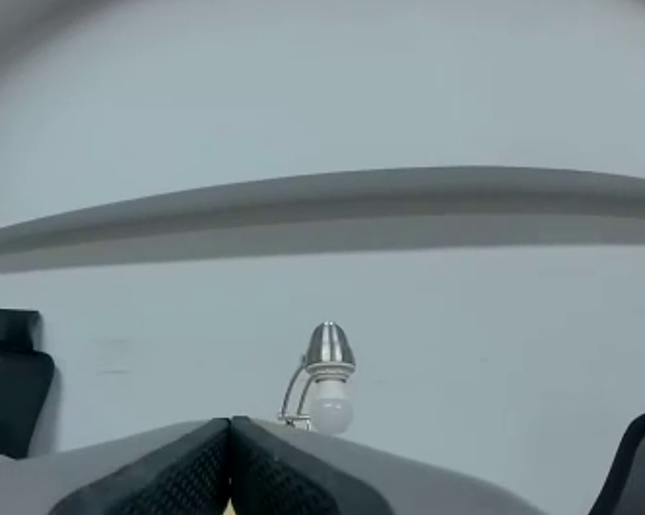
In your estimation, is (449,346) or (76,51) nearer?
(449,346)

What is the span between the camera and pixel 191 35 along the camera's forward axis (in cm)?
92.1

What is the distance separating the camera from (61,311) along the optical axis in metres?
0.79

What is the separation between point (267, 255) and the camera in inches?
33.54

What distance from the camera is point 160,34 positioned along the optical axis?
0.94m

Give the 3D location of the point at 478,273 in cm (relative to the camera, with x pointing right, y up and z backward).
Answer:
(44.9, -4.0, -84.7)

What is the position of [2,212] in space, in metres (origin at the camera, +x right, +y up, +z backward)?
(-1.274, 0.217, -0.737)

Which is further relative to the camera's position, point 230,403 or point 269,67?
point 269,67

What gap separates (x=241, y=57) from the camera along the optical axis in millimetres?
870

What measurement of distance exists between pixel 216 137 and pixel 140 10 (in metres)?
1.04

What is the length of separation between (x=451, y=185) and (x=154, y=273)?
3.068 ft

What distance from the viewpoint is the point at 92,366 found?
743 mm

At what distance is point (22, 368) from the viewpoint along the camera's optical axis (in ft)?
2.10

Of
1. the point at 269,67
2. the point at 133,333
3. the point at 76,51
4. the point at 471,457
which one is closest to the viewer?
the point at 471,457

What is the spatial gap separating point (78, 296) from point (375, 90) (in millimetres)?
1202

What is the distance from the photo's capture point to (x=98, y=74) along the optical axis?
902 mm

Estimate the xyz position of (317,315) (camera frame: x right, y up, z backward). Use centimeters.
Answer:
(-1.0, -15.9, -80.9)

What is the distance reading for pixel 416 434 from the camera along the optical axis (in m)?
0.73

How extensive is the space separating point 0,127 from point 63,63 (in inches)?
19.51

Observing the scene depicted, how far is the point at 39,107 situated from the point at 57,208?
0.70 metres

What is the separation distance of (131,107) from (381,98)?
2.729 feet

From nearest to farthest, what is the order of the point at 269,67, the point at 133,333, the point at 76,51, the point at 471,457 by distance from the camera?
the point at 471,457 < the point at 133,333 < the point at 269,67 < the point at 76,51
